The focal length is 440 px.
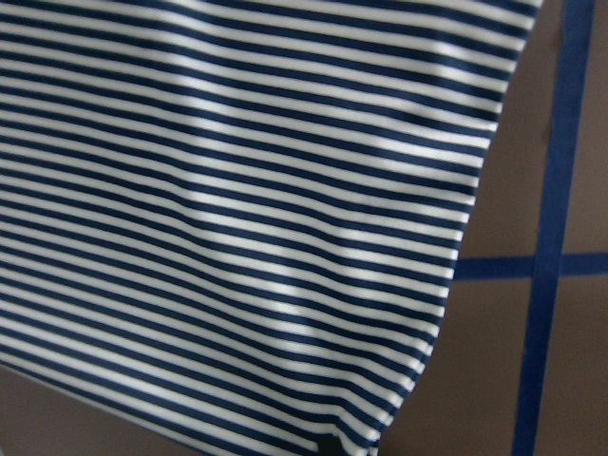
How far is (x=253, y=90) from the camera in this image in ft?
0.55

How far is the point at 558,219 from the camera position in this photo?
0.555 ft

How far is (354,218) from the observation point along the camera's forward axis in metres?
0.17

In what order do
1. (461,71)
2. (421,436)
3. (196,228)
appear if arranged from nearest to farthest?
(461,71) < (196,228) < (421,436)

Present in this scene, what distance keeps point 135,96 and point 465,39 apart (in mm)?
125

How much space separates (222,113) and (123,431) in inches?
6.51

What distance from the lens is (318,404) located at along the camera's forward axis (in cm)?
17.8

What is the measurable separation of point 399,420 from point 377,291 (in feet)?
0.23

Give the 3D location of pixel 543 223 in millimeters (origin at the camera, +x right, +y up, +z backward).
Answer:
(92, 1, -170)

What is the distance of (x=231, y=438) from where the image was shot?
0.18 m

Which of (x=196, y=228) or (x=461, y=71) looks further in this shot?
(x=196, y=228)

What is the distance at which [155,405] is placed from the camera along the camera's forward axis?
19.1 centimetres

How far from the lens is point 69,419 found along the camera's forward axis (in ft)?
0.72

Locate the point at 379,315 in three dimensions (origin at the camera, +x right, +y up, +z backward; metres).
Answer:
(0.029, -0.035, -0.172)

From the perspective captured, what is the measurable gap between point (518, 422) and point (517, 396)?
0.044 ft

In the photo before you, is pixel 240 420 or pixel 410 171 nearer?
pixel 410 171

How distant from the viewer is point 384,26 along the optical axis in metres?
0.16

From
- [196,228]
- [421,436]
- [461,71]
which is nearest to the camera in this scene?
[461,71]

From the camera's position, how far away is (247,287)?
176mm

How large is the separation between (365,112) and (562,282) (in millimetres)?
105

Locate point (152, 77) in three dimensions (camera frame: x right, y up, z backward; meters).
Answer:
(-0.059, 0.058, -0.170)

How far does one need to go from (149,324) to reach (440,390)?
131mm

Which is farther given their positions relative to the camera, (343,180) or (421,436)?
(421,436)
